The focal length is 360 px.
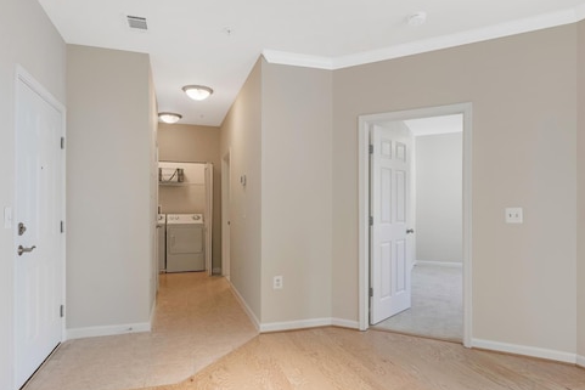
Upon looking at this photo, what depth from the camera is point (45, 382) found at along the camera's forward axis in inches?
88.6

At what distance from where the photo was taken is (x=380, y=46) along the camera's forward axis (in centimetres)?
323

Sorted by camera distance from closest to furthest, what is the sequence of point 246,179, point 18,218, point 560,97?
point 18,218 → point 560,97 → point 246,179

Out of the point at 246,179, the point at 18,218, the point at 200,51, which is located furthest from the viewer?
the point at 246,179

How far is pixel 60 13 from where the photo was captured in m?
2.60

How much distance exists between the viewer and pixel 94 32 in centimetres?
288

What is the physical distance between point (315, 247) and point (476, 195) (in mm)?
1445

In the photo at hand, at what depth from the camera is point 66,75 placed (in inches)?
119

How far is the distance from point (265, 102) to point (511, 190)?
7.12 ft

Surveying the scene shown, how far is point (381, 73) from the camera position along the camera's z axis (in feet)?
10.8

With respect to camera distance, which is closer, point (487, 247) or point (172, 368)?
point (172, 368)

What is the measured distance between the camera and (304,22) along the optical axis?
2.80 meters

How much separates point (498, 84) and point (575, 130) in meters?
0.64

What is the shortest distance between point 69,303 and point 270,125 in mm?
2351

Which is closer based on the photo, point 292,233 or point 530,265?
point 530,265

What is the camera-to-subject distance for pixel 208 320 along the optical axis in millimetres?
3547

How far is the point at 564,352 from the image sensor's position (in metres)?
2.63

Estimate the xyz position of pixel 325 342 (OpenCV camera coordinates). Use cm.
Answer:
(28, 126, 300)

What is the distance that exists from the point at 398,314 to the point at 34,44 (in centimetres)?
389

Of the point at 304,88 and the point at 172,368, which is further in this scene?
the point at 304,88

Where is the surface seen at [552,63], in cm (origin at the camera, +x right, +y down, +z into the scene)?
(192, -97, 272)

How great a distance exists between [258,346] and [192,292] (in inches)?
82.9

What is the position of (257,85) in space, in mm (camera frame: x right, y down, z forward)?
(-344, -1048, 3460)
